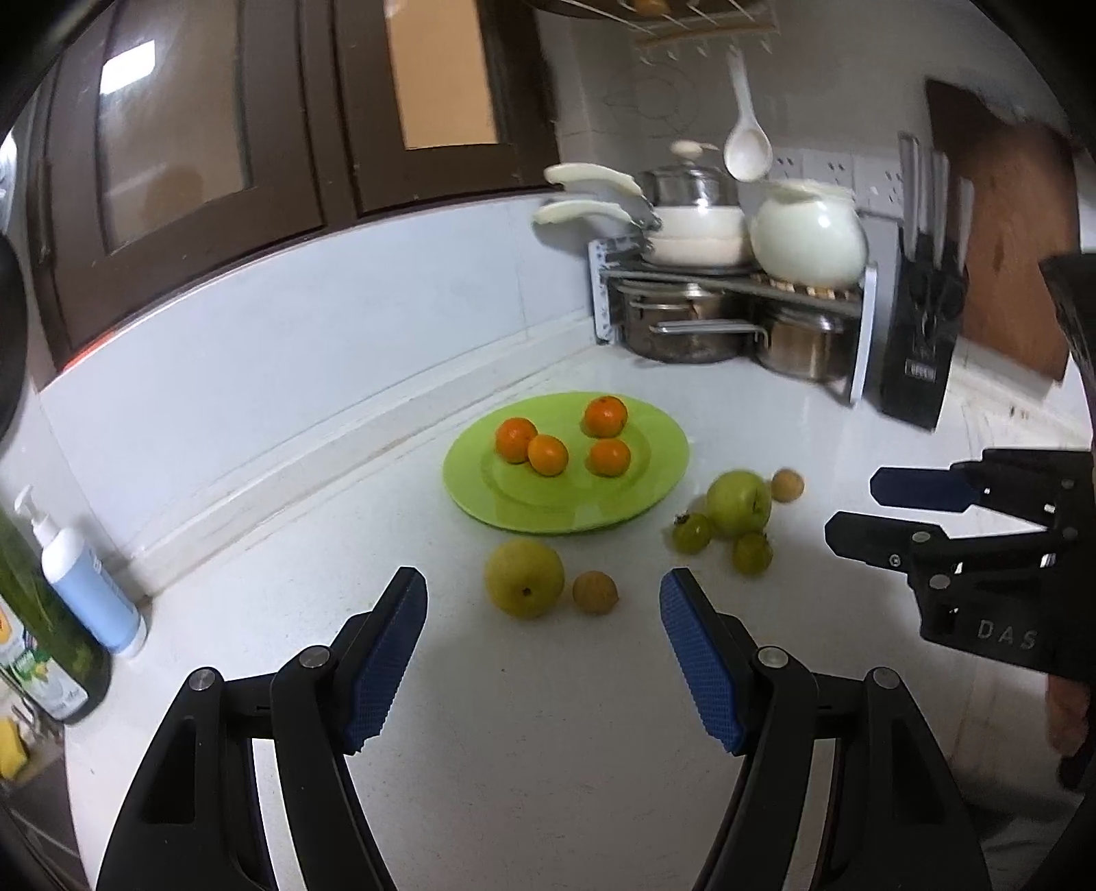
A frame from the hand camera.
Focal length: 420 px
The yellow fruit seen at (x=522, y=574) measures 0.048 metres across.
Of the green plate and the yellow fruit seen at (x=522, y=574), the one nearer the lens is the yellow fruit.
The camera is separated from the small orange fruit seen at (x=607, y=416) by 0.394 metres.
